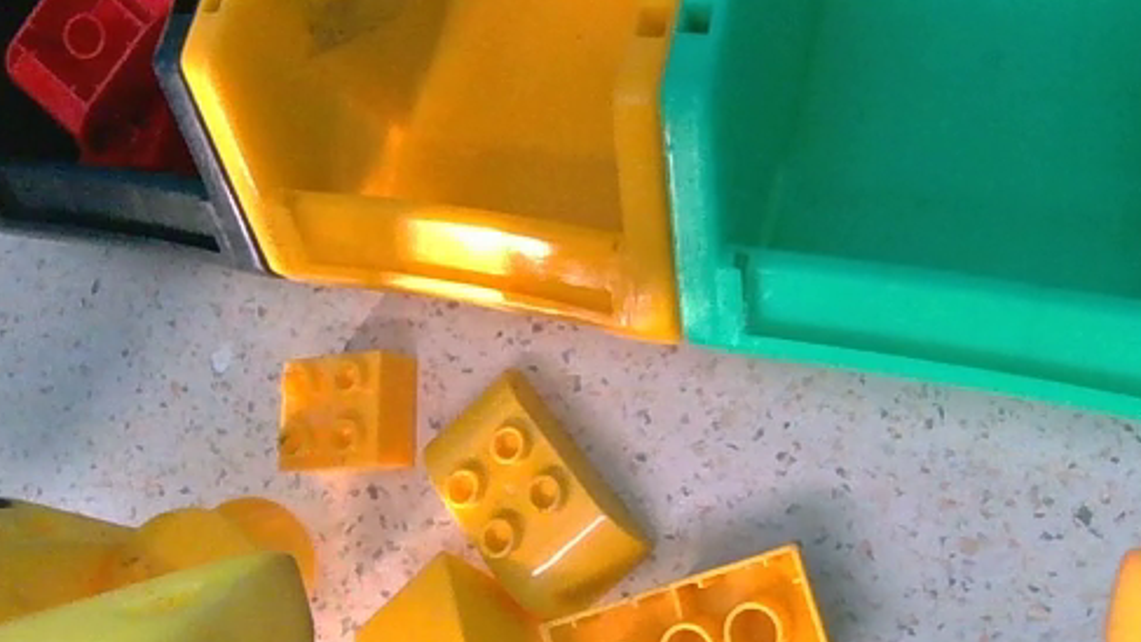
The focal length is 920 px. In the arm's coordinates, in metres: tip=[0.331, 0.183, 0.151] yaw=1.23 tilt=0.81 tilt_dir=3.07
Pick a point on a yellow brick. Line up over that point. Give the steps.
Yellow brick: at (551, 530)
Where the gripper would land: (859, 575)
Error right in the image ≈ -0.073 m
Error up in the image ≈ 0.011 m
Image right, in the arm's axes = (cos(yaw), sin(yaw)) = (cos(1.23), sin(1.23)) = (0.334, 0.942)
Image up, in the arm's axes = (-sin(yaw), cos(yaw)) = (-0.942, 0.334)
Move = error right × image right + error up × image up = -0.073 × (0.334, 0.942) + 0.011 × (-0.942, 0.334) = (-0.035, -0.065) m
Goal = tip + move = (0.331, 0.183) + (-0.035, -0.065) = (0.296, 0.118) m
Length of the move = √((-0.035)² + (-0.065)²) = 0.074 m
Already lined up (within 0.02 m)? 0.074 ≥ 0.02, so no
